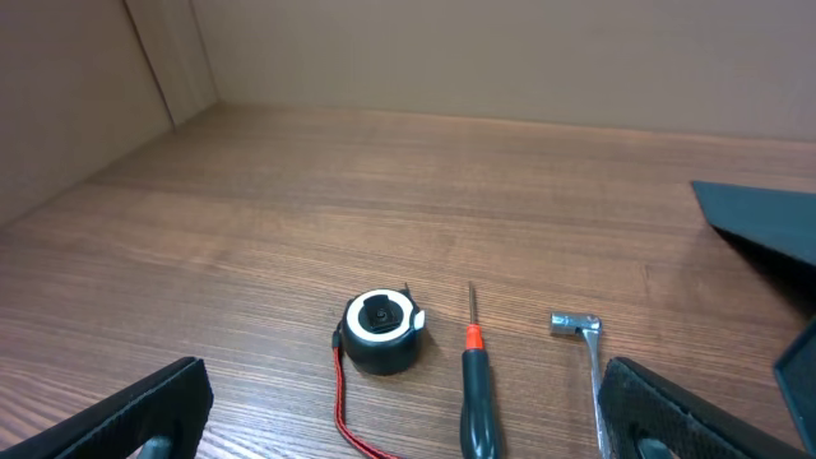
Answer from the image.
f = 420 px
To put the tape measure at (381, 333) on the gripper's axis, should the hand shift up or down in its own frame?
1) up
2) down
2
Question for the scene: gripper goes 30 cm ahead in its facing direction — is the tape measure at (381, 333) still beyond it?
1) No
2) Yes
1
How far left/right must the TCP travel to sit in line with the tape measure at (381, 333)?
left: 17 mm
